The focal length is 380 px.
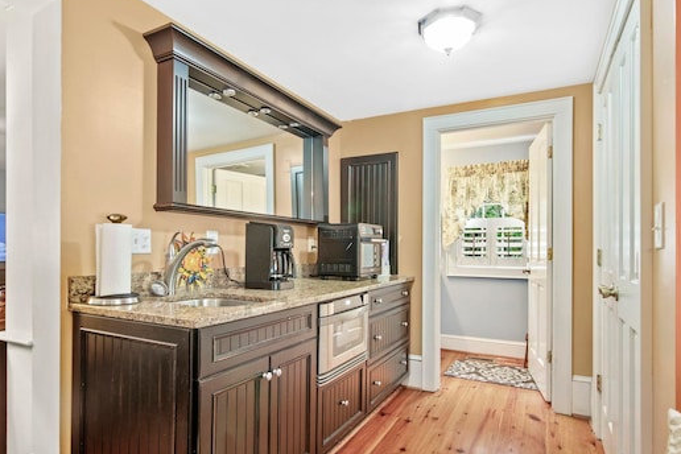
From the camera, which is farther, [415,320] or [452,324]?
[452,324]

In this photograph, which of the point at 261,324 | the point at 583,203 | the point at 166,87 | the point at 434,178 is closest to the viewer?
the point at 261,324

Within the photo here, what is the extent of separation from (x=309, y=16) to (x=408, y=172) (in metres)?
1.58

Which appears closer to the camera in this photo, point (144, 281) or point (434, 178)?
point (144, 281)

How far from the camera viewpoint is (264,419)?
153 cm

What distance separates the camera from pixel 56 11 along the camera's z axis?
1.51m

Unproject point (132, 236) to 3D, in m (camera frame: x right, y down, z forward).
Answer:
(-0.92, 0.04, 1.71)

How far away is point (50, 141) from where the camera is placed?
59.5 inches

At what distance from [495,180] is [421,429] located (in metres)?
2.71

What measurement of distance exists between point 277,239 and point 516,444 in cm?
182

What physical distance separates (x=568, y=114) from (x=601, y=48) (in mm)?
586

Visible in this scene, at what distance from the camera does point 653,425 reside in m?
1.18

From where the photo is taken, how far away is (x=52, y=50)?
1.51m

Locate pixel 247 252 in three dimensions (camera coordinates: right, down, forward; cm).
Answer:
(-52, 15, 216)

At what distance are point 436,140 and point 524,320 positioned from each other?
213cm

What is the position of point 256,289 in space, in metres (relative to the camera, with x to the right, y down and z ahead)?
(-0.46, 0.34, 2.09)

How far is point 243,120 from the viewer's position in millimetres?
2444

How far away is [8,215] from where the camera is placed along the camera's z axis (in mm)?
1655

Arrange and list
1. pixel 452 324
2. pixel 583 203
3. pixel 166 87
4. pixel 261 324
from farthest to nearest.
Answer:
pixel 452 324
pixel 583 203
pixel 166 87
pixel 261 324

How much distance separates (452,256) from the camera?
14.1ft

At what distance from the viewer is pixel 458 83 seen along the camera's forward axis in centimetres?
266

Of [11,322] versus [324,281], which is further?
[324,281]

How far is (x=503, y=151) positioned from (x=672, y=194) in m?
3.34
